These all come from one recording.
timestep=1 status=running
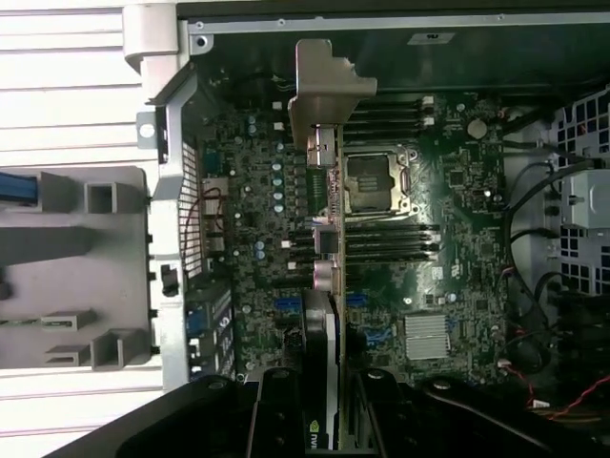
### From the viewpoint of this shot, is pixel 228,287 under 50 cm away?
yep

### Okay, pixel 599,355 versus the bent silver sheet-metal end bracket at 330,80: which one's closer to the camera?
the bent silver sheet-metal end bracket at 330,80

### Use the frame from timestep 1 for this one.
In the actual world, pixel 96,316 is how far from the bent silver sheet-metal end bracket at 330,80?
37.8 cm

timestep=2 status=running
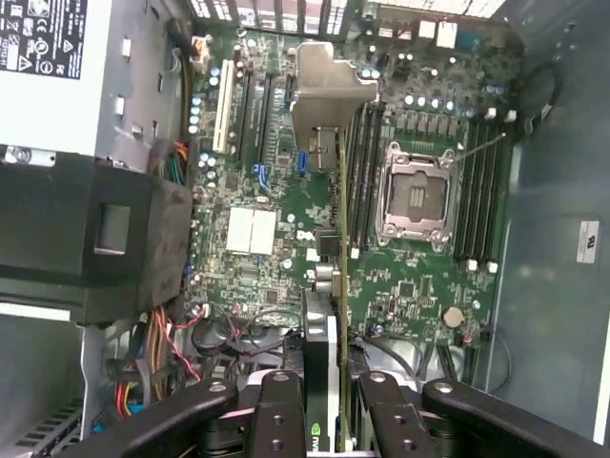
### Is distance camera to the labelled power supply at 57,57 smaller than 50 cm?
yep

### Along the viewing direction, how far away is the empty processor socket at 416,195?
36.9 cm

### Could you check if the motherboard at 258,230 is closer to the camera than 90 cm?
yep

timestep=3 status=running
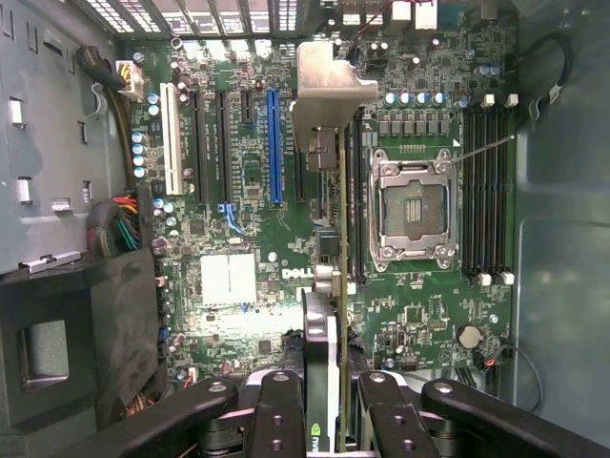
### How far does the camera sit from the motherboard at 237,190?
31.1 cm

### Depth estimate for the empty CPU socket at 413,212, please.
31.8 cm

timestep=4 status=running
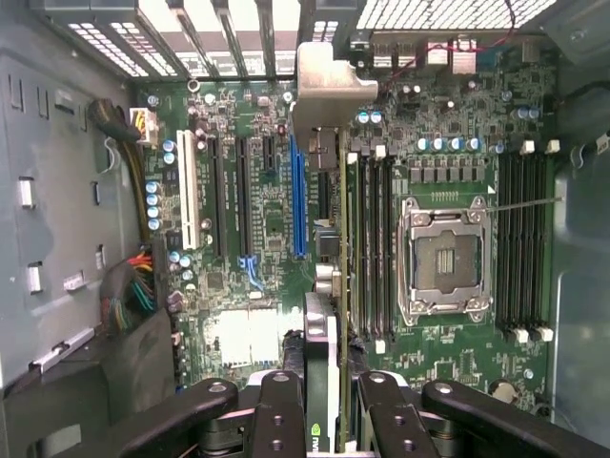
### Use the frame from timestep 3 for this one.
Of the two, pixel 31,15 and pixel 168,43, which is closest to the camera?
pixel 31,15

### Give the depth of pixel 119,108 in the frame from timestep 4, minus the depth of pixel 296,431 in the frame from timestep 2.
18.1 cm

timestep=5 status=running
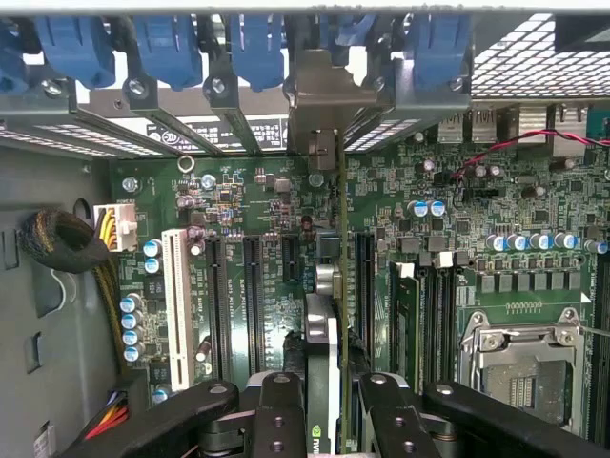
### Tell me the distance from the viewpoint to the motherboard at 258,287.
20.8 cm

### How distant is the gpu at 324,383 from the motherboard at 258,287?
8.7 cm

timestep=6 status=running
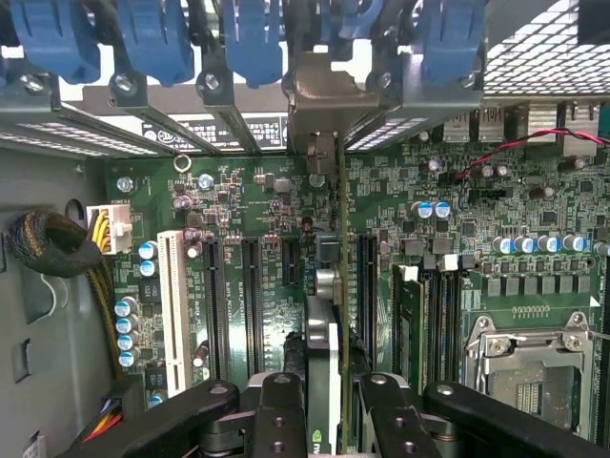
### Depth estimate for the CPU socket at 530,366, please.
21.3 cm

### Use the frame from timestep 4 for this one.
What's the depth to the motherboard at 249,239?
28.8 cm

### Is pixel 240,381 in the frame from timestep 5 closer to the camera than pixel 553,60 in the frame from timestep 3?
yep

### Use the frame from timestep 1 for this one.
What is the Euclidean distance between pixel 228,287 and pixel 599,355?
33.2 cm

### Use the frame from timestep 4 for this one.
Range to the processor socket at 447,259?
29.8 cm

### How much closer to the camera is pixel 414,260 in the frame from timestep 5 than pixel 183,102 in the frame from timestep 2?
14.8 cm

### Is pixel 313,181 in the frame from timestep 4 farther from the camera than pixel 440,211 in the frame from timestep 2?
nope

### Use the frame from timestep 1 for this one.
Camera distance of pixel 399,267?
38.5 cm

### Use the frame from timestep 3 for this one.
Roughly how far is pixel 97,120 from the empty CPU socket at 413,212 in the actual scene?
25.3 cm

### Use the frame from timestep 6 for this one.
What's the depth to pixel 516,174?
20.3 cm

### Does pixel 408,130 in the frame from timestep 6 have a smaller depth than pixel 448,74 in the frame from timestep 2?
yep

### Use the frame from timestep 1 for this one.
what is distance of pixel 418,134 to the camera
38.0 cm

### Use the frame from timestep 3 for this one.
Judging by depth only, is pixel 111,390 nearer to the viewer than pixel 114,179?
yep

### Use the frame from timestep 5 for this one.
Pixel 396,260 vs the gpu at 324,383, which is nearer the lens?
the gpu at 324,383

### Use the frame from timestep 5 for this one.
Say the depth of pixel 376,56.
9.5 cm

